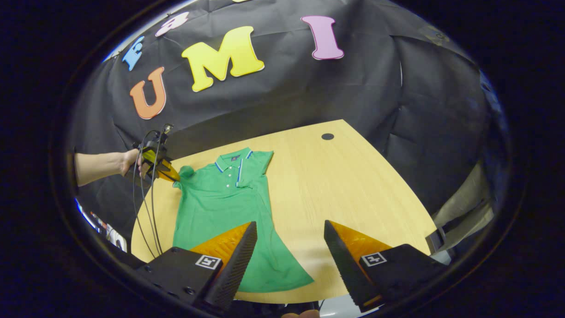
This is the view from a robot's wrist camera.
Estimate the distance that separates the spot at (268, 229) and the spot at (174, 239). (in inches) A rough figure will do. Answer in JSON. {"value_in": 13}
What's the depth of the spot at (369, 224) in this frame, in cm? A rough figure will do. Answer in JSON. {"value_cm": 26}
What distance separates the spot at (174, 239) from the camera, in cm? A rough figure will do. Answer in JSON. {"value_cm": 31}
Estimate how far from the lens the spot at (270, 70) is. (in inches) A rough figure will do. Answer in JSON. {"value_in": 21}
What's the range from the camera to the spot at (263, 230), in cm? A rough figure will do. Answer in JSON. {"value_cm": 32}
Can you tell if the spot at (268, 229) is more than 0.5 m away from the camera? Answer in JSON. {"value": false}
